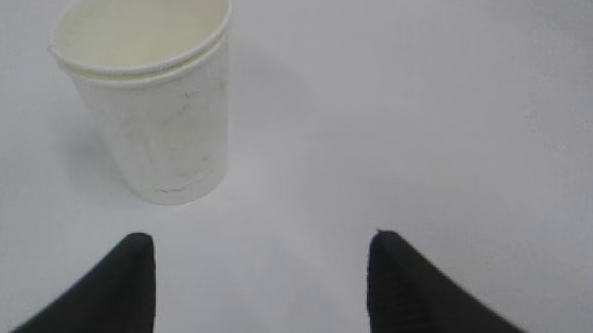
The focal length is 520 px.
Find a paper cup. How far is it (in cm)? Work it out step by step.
Pixel: (150, 109)
Endpoints: (76, 87), (227, 91)
Span in pixels = √((227 - 76)² + (91 - 87)²) = 151 px
True span ≈ 6.4 cm
Depth = focal length × true span / span in pixels = 520 × 6.4 / 151 = 22.0 cm
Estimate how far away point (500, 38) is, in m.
0.34
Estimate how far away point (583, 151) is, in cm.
26.5
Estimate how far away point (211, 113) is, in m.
0.23
